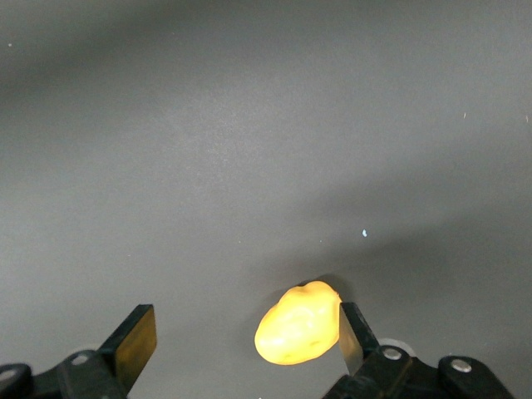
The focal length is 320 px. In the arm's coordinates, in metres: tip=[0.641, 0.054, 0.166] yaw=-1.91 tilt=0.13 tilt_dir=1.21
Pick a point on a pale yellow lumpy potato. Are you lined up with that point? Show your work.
Pale yellow lumpy potato: pixel (298, 330)
Going straight down, the gripper lands at: (280, 248)
Offset right in the image ≈ 0.020 m
Offset up in the image ≈ -0.060 m
Image right, in the arm's axes = (cos(yaw), sin(yaw)) = (cos(-1.91), sin(-1.91)) = (-0.333, -0.943)
Image up, in the arm's axes = (-sin(yaw), cos(yaw)) = (0.943, -0.333)
Move = offset right × image right + offset up × image up = 0.020 × (-0.333, -0.943) + (-0.060) × (0.943, -0.333) = (-0.063, 0.001) m
Target = tip + move = (0.641, 0.054) + (-0.063, 0.001) = (0.578, 0.055) m
Distance to move = √((-0.063)² + 0.001²) = 0.063 m
Lined up (within 0.02 m)? 0.063 ≥ 0.02, so no
